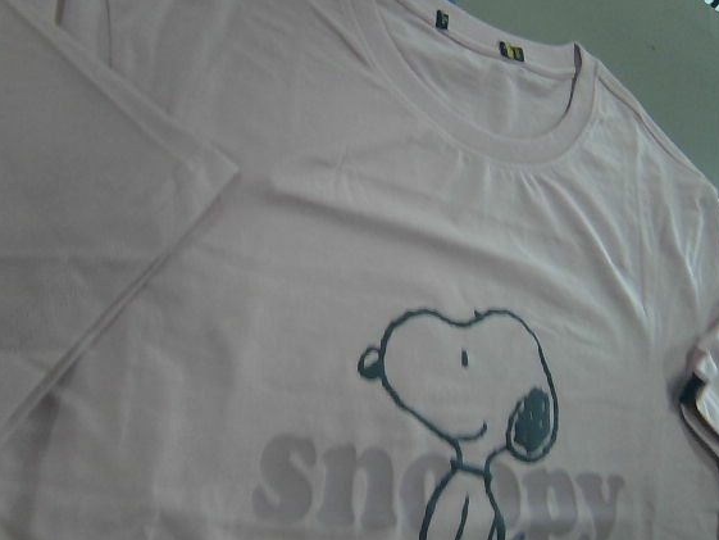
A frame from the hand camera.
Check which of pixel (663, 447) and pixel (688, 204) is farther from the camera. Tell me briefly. Looks like pixel (688, 204).
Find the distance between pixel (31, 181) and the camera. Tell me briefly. 22.1 centimetres from the camera.
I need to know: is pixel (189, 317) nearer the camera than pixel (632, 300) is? yep
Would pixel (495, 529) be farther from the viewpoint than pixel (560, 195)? nope
